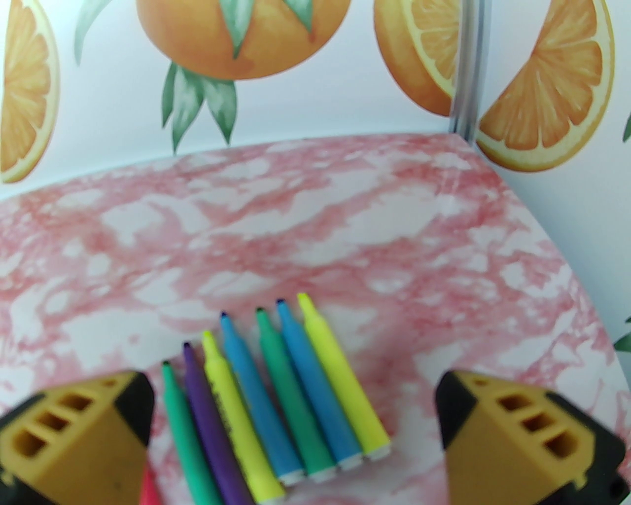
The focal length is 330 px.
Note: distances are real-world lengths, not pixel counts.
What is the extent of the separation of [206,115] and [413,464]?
0.43 m

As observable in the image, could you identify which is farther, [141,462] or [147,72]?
[147,72]

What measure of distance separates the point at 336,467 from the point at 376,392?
2.12 inches

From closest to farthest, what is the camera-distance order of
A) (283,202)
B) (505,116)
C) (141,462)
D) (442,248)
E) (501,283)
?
(141,462)
(501,283)
(442,248)
(283,202)
(505,116)

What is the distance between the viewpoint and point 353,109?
16.69 inches

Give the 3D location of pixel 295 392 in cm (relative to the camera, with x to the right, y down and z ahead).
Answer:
(0.0, 8.3, 16.4)

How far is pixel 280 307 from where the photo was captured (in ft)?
0.70

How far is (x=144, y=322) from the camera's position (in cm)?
21.8

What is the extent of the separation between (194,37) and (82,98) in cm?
18.7

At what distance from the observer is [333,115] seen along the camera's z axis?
16.85 inches

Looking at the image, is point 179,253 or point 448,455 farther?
point 179,253

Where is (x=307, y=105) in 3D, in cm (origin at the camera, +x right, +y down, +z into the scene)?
(1.6, -17.8, 41.5)

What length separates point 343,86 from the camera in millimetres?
399

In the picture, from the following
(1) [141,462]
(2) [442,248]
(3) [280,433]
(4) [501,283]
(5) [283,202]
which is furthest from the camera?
(5) [283,202]

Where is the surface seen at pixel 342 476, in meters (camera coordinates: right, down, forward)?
(0.025, 0.127, 0.139)

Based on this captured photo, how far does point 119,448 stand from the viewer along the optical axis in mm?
61

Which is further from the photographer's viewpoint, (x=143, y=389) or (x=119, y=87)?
(x=119, y=87)

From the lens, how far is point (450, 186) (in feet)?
1.06

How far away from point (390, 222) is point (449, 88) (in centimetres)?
27.8

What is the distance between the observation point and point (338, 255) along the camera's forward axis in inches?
10.18

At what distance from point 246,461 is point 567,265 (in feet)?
1.02

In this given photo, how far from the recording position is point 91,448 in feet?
0.16

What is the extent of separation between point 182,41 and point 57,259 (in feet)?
0.96
